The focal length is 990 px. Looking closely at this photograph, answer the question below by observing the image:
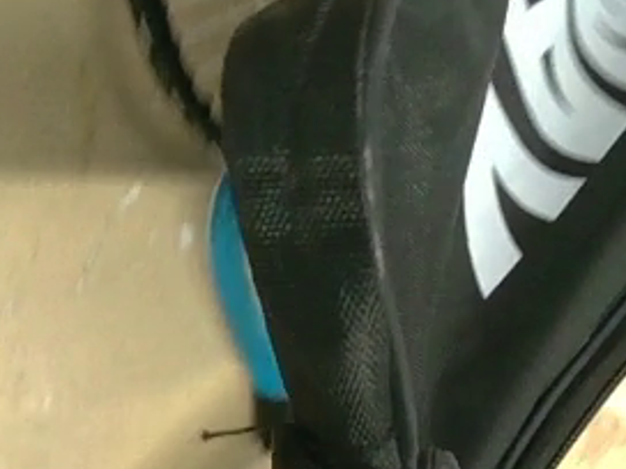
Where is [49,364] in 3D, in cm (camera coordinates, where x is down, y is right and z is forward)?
(3.3, -6.5, 25.7)

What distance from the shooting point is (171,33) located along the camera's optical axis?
0.255 metres

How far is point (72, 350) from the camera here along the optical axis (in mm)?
262

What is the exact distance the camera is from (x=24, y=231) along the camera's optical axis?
24.7 centimetres

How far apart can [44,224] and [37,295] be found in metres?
0.018

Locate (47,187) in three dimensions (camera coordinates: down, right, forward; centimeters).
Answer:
(-1.1, -6.3, 25.0)

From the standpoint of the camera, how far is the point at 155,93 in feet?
0.876

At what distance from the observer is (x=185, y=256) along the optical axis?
28.2 centimetres

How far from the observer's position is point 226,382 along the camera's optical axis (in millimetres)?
299

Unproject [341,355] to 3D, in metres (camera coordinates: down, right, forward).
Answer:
(0.015, 0.004, 0.119)

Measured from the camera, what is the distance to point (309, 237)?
0.404ft

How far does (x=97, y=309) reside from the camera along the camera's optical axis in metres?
0.265

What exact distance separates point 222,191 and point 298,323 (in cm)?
16.4

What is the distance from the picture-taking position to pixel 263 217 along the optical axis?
12.6cm
